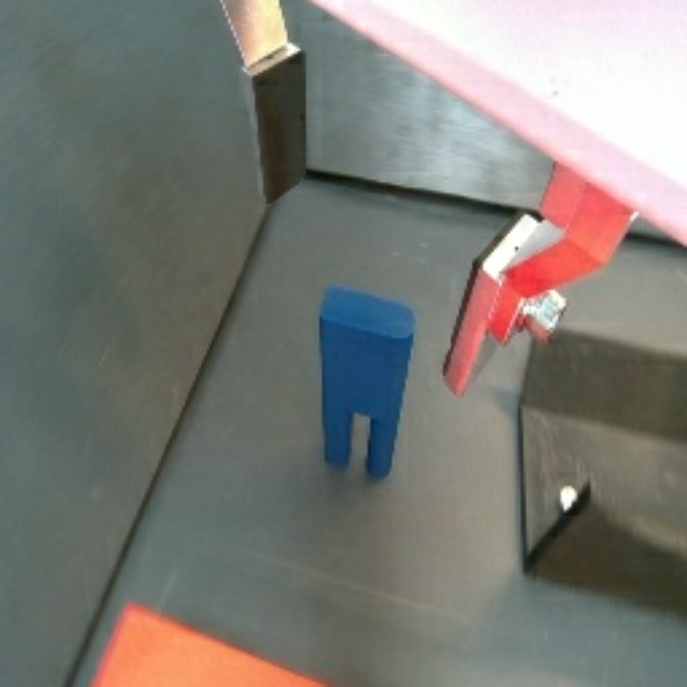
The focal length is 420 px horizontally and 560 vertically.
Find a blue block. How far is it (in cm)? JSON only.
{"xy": [366, 342], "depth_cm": 17.5}
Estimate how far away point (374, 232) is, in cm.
34.9
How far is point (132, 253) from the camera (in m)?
0.254
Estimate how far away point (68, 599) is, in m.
0.198
